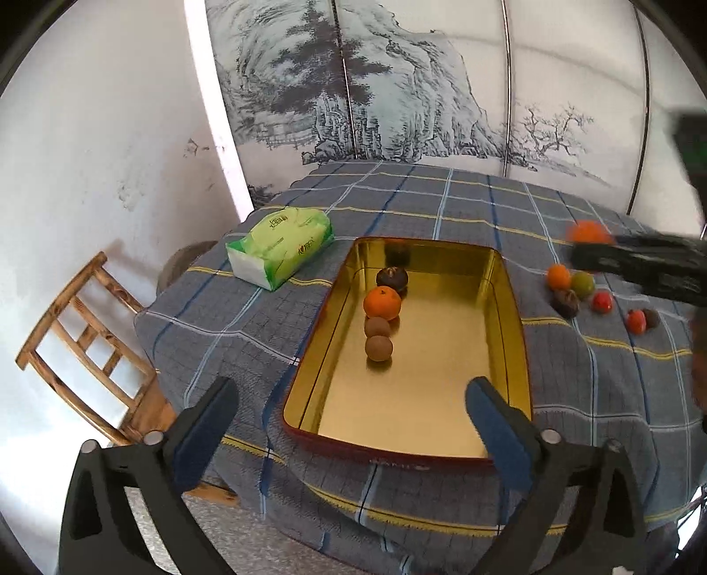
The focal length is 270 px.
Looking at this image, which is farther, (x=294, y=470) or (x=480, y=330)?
(x=480, y=330)

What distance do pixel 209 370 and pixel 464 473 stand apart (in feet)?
0.833

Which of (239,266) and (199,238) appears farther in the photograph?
(199,238)

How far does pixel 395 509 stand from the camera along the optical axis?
0.495 feet

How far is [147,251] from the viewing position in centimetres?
73.6

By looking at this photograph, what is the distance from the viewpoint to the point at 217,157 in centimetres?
91.4

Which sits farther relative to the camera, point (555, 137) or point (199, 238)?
point (199, 238)

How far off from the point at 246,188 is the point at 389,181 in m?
0.719

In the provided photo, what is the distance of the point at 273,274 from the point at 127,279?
744 mm

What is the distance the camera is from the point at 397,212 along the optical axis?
1.539 feet

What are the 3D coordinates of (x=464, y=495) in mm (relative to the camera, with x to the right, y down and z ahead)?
(83, 144, 150)

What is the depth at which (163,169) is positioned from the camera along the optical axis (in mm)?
705

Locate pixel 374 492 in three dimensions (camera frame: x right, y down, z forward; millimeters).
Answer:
(17, 141, 163)

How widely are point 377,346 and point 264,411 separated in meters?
0.117

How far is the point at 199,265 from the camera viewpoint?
41.8 cm

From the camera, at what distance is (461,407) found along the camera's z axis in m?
0.206

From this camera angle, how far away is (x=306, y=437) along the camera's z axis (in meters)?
0.159

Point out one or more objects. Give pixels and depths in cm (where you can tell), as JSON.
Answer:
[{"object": "dark fruit", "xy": [392, 277], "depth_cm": 30.2}, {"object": "gold tin tray", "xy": [508, 319], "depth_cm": 23.0}, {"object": "green tissue pack", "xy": [279, 246], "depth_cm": 33.1}, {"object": "wooden chair", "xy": [84, 350]}]
